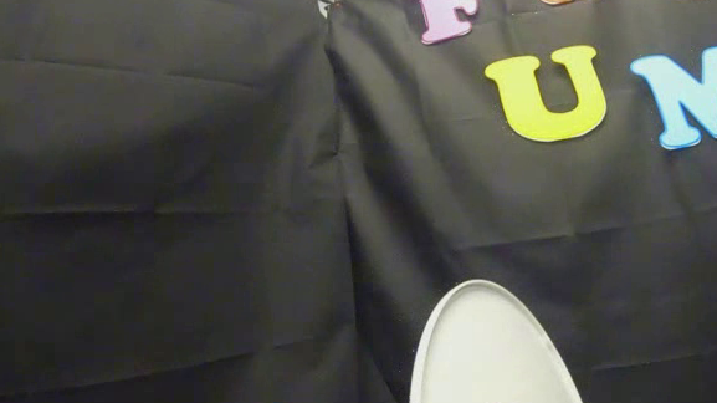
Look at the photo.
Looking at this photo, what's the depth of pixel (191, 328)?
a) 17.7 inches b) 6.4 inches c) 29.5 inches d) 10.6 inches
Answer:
c
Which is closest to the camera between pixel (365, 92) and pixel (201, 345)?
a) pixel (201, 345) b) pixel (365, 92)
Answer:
a
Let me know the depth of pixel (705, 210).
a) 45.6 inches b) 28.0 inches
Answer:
b
